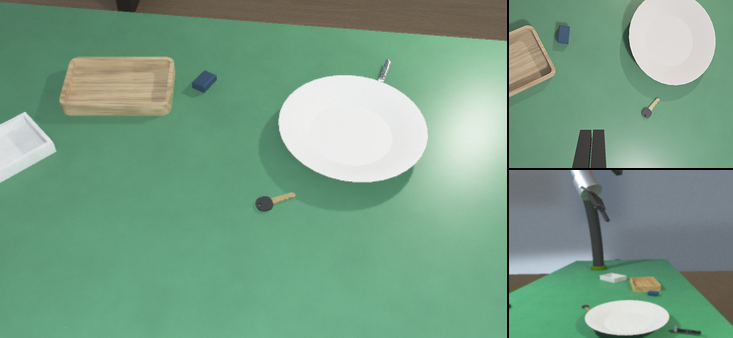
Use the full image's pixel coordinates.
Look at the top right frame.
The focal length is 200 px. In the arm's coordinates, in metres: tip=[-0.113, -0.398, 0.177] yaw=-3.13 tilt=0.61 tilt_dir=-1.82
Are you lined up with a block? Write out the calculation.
Block: pixel (563, 34)
Going straight down, the gripper lands at: (578, 110)
Gap right in the image ~ -0.025 m
Gap up in the image ~ 0.136 m
Image right, in the arm's axes = (cos(yaw), sin(yaw)) = (cos(-3.13), sin(-3.13)) = (-1.000, -0.012)
Image up, in the arm's axes = (-sin(yaw), cos(yaw)) = (0.012, -1.000)
Move = gap right * image right + gap up * image up = -0.025 * (-1.000, -0.012) + 0.136 * (0.012, -1.000) = (0.027, -0.136) m
Target = tip + move = (-0.113, -0.398) + (0.027, -0.136) = (-0.086, -0.534) m
Distance to move = sqrt(0.027**2 + (-0.136)**2) = 0.139 m
Lined up (within 0.02 m)? 0.139 >= 0.02, so no
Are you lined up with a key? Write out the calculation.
Key: pixel (649, 109)
Going straight down, the gripper lands at: (578, 110)
Gap right in the image ~ 0.139 m
Gap up in the image ~ -0.002 m
Image right, in the arm's axes = (cos(yaw), sin(yaw)) = (cos(-3.13), sin(-3.13)) = (-1.000, -0.012)
Image up, in the arm's axes = (-sin(yaw), cos(yaw)) = (0.012, -1.000)
Move = gap right * image right + gap up * image up = 0.139 * (-1.000, -0.012) + (-0.002) * (0.012, -1.000) = (-0.139, 0.000) m
Target = tip + move = (-0.113, -0.398) + (-0.139, 0.000) = (-0.252, -0.398) m
Distance to move = sqrt((-0.139)**2 + 0.000**2) = 0.139 m
Lined up (within 0.02 m)? 0.139 >= 0.02, so no
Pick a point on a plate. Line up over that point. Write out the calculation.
Plate: pixel (672, 38)
Going straight down, the gripper lands at: (578, 110)
Gap right in the image ~ 0.190 m
Gap up in the image ~ 0.141 m
Image right, in the arm's axes = (cos(yaw), sin(yaw)) = (cos(-3.13), sin(-3.13)) = (-1.000, -0.012)
Image up, in the arm's axes = (-sin(yaw), cos(yaw)) = (0.012, -1.000)
Move = gap right * image right + gap up * image up = 0.190 * (-1.000, -0.012) + 0.141 * (0.012, -1.000) = (-0.188, -0.143) m
Target = tip + move = (-0.113, -0.398) + (-0.188, -0.143) = (-0.301, -0.541) m
Distance to move = sqrt((-0.188)**2 + (-0.143)**2) = 0.236 m
Lined up already (within 0.02 m)? 0.236 >= 0.02, so no
